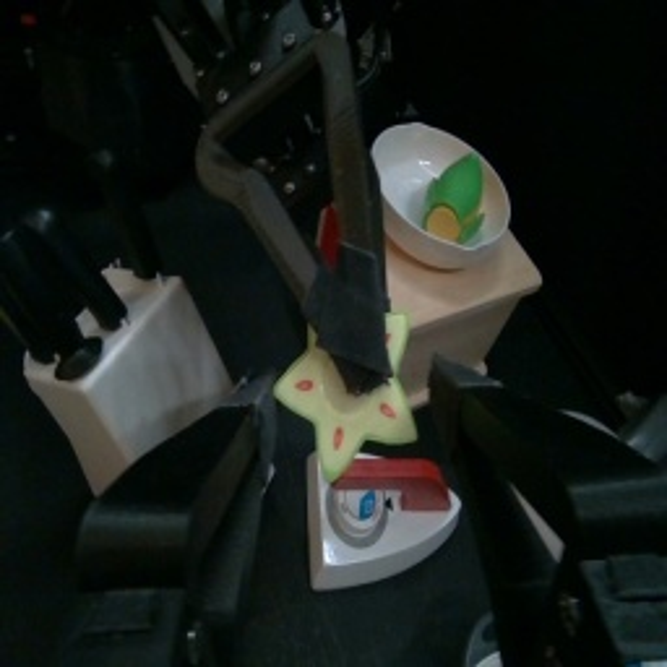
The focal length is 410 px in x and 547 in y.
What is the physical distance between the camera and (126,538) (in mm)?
71

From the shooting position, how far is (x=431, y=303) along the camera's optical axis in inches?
13.91

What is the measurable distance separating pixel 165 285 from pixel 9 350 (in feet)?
0.756

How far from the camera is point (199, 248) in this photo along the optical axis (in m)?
0.499

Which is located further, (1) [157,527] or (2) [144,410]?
(2) [144,410]

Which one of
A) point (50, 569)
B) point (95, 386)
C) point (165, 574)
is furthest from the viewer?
point (50, 569)

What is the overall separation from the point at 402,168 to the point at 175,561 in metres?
0.405

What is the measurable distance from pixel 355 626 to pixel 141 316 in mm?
214

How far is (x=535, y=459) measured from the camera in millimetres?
81

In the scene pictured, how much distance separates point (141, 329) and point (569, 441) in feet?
0.820

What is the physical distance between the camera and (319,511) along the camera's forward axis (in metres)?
0.301

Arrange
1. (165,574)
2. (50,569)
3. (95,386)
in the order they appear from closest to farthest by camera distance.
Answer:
1. (165,574)
2. (95,386)
3. (50,569)

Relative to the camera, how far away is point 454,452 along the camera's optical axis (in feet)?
0.410

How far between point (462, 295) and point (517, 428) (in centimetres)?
28.8

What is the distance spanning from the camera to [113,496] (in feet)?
0.248

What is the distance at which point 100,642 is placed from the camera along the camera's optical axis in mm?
65

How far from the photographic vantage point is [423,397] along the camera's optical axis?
42.0 centimetres

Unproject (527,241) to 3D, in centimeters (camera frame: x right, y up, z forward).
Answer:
(26.0, 9.2, 55.2)

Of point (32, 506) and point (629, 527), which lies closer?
point (629, 527)

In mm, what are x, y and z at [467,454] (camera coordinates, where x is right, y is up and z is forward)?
(39, -27, 121)

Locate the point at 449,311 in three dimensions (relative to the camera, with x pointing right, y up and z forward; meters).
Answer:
(0.098, 0.013, 0.354)

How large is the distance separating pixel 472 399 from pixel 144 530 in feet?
0.263

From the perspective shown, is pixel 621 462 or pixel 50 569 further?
pixel 50 569
